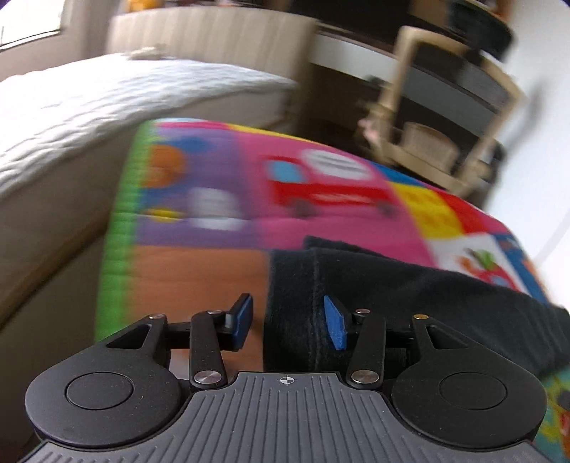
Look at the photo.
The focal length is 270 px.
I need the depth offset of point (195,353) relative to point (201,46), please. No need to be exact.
about -1.4m
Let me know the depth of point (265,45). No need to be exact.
about 1.4m
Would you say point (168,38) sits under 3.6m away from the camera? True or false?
true
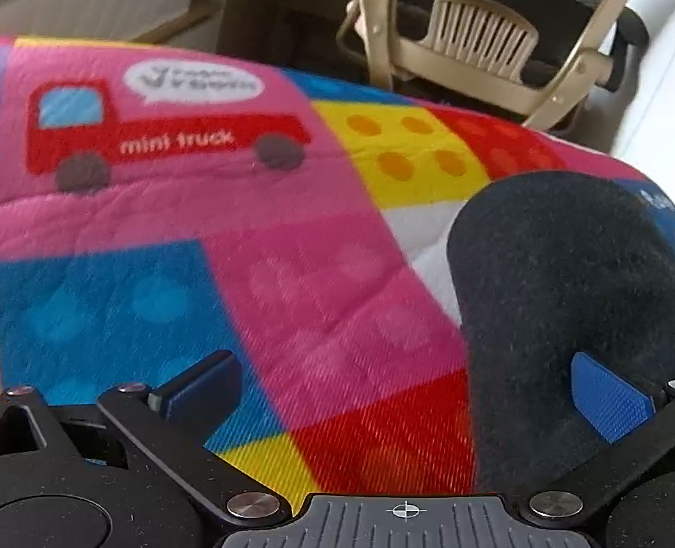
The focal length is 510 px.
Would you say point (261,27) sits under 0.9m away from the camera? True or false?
false
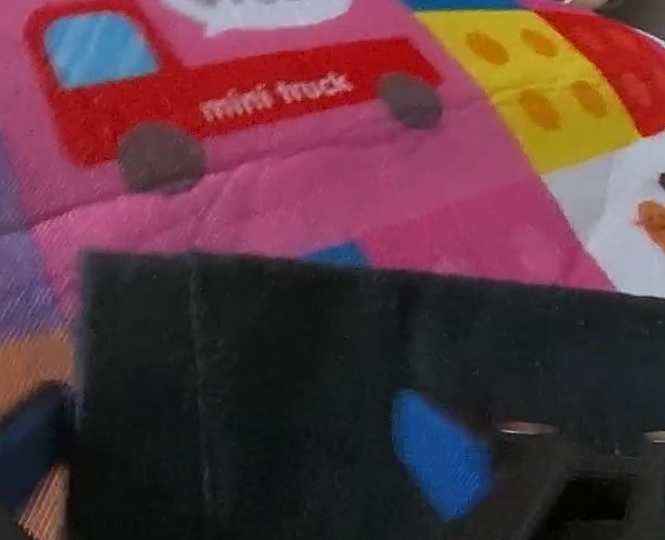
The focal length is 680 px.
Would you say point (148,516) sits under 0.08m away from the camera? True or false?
false
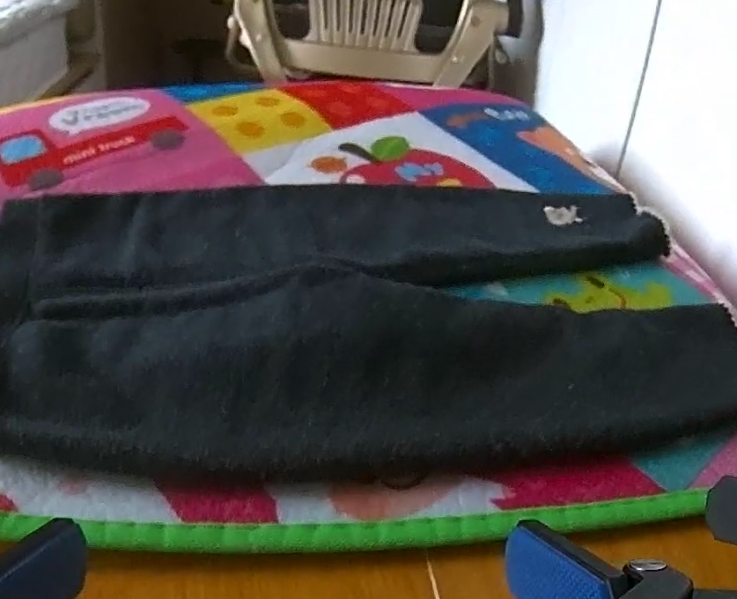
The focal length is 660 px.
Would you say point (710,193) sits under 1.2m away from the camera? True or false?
true
